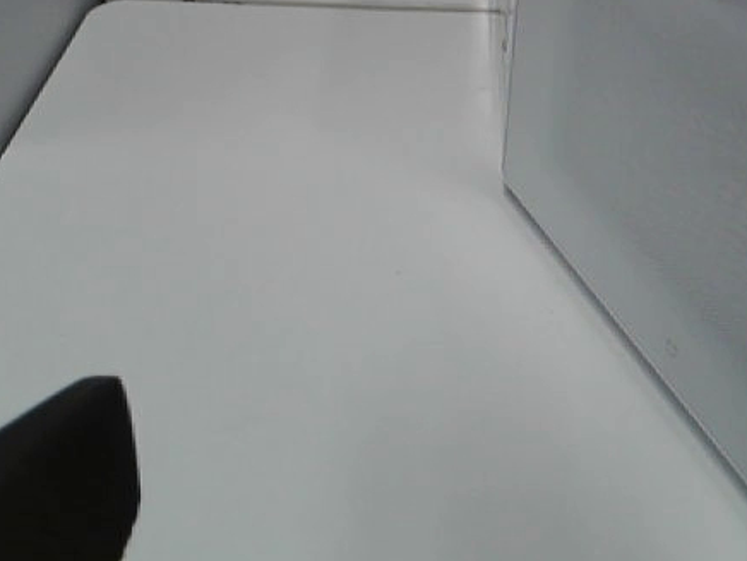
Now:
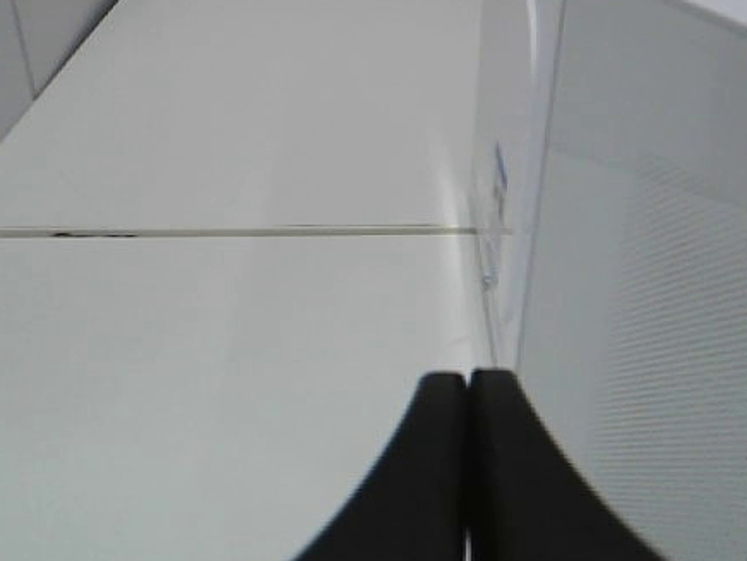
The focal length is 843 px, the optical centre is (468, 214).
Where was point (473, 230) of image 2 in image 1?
[498, 10]
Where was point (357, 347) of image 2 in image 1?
[409, 88]
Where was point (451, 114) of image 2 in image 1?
out of view
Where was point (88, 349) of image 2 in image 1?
[218, 79]
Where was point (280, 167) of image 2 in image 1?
out of view
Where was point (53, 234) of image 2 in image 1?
out of view
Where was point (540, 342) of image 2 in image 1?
[528, 61]
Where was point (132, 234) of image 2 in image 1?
[240, 2]
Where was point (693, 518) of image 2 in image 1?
[605, 158]
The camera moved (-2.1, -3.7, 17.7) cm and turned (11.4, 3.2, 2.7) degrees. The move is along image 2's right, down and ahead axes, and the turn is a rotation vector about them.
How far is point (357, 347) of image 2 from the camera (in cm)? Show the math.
Match in image 1: (409, 88)
Lens distortion: small
Without the rotation = (409, 88) rotated by (-11.4, -3.2, -2.7) degrees = (360, 260)
Disparity in y = 260 − 347 = -87 px
Pixels from centre = 260 − 214 = 46 px
Depth = (focal length × move down − pixels from centre × move ahead) ÷ disparity = (843 × (-3.7) − 46 × 17.7) ÷ (-87) = (-3119.1 − 814.2) ÷ (-87) = -3933.3 ÷ (-87) = 45.2 cm
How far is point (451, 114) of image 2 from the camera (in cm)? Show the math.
Match in image 1: out of view, so can't triangulate
Estimated depth ≈ 69.0 cm
